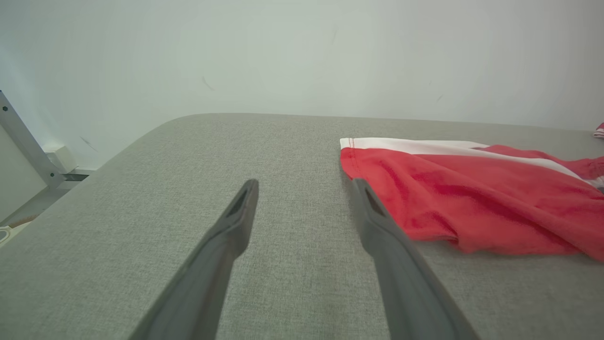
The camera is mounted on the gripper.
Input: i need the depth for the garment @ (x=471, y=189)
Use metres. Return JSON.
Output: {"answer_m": 0.200}
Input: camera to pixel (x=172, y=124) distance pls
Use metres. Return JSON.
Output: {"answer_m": 0.423}
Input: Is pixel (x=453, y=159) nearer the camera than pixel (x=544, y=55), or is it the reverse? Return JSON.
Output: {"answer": "pixel (x=453, y=159)"}
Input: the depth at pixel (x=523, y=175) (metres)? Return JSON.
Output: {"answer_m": 0.218}
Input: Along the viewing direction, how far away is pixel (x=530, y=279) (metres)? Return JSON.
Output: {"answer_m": 0.170}
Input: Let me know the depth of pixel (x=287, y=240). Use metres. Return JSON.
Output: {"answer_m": 0.203}
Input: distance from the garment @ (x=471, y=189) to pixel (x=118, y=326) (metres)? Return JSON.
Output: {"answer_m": 0.297}
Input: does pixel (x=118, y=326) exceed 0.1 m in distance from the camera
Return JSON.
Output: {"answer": true}
